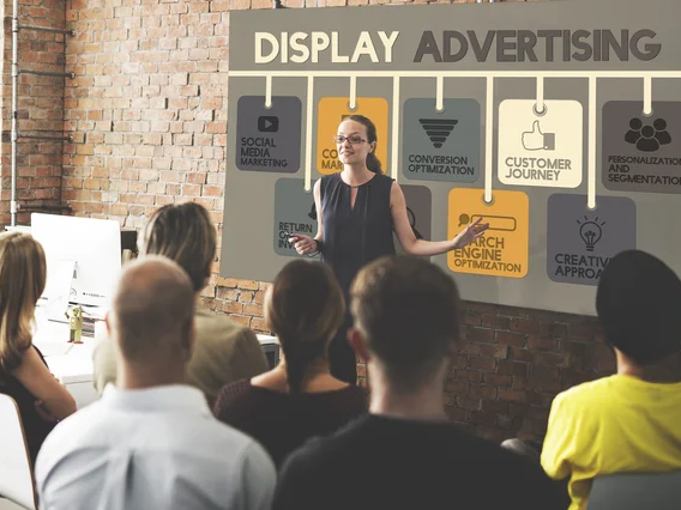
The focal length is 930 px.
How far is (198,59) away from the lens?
558cm

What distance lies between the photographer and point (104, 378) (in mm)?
2404

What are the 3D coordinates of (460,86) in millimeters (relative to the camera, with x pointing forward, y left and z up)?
(4161, -540, 755)

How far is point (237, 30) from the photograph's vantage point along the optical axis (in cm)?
477

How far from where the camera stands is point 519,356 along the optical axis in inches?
174

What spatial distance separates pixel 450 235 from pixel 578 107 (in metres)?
0.81

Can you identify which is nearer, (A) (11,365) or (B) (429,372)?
(B) (429,372)

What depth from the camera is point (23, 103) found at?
6131 mm

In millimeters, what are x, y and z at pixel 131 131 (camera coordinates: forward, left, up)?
(5966, 1341, 796)

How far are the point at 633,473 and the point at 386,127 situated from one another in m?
2.71

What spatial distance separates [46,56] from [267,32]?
7.29 ft

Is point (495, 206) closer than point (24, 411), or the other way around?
point (24, 411)

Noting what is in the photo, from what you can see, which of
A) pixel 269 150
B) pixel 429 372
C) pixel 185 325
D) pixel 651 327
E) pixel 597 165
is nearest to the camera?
pixel 429 372

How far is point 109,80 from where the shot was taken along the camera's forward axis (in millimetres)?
6076

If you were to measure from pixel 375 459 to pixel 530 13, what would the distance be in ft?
9.86

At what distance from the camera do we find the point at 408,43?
4287mm

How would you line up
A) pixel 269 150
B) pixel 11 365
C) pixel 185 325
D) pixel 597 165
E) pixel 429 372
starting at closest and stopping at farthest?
pixel 429 372, pixel 185 325, pixel 11 365, pixel 597 165, pixel 269 150

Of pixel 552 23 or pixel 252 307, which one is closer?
pixel 552 23

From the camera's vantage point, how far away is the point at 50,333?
13.2 ft

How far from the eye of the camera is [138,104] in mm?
5907

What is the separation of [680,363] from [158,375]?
291 centimetres

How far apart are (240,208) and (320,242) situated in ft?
2.70

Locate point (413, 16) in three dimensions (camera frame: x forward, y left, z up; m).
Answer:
(4.25, -0.33, 1.10)
